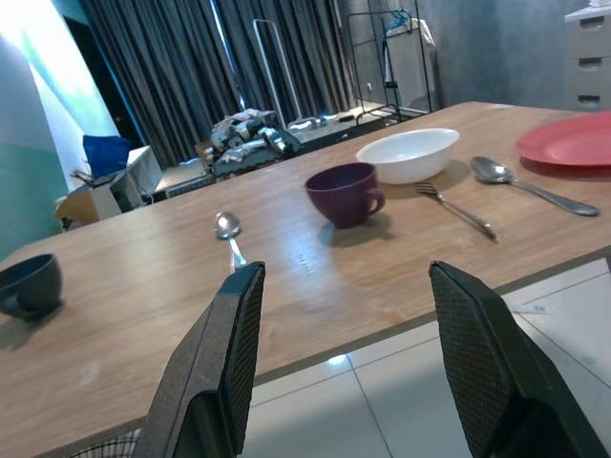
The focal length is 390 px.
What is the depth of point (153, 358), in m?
0.352
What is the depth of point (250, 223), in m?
0.591
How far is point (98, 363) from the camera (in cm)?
37.0
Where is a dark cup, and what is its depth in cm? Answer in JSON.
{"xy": [342, 191], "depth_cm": 45.2}
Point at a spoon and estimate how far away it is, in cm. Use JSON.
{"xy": [493, 172], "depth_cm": 49.5}
